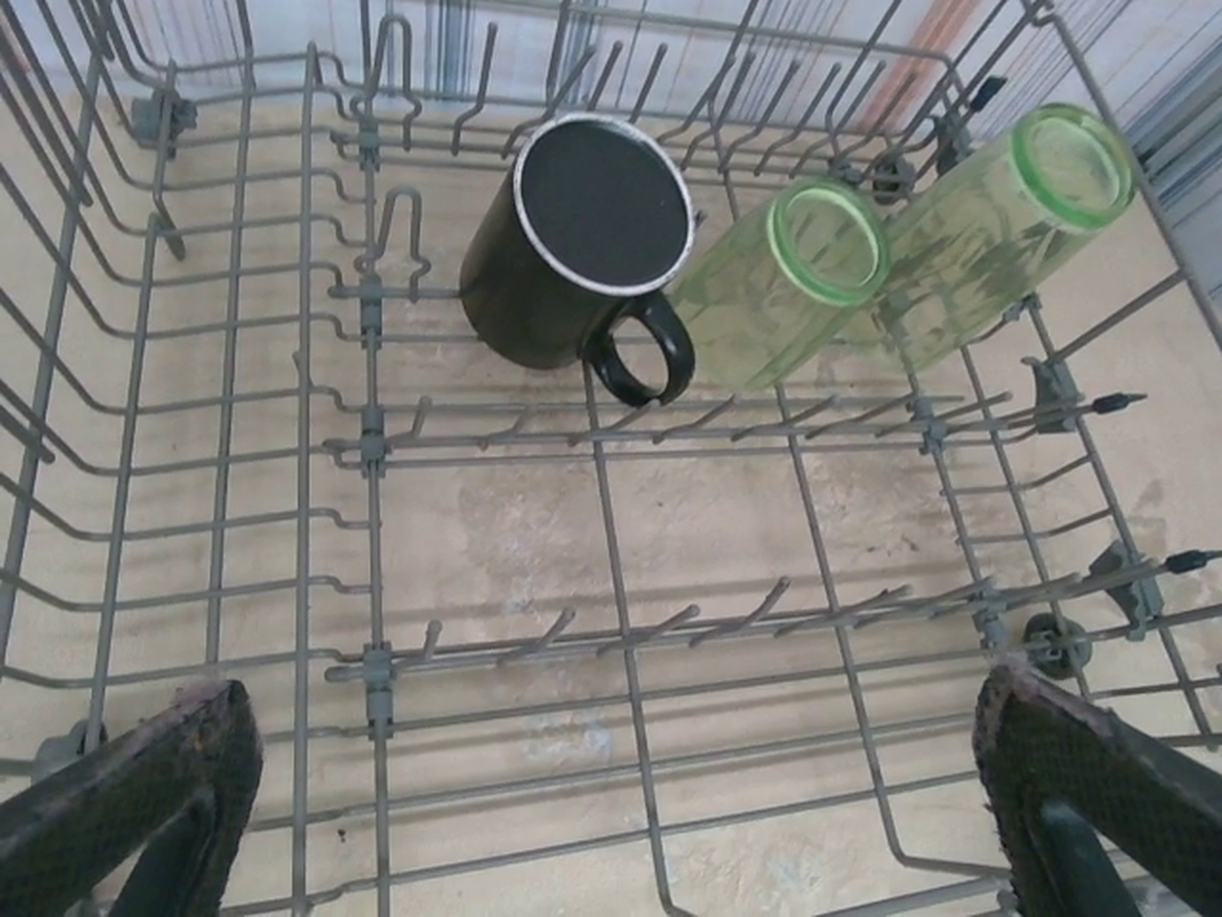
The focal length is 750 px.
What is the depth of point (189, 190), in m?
0.405
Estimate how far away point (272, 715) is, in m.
0.319
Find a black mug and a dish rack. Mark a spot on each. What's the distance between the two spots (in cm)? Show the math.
Black mug: at (583, 237), depth ≈ 29.5 cm
Dish rack: at (252, 491), depth ≈ 35.7 cm
Offset across the image ≈ 19.1 cm
Depth offset = 35.7 - 29.5 = 6.2 cm
Straight-line distance = √(offset across the image² + depth offset²) = √(19.1² + 6.2²) = 20.1 cm
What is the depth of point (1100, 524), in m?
0.474
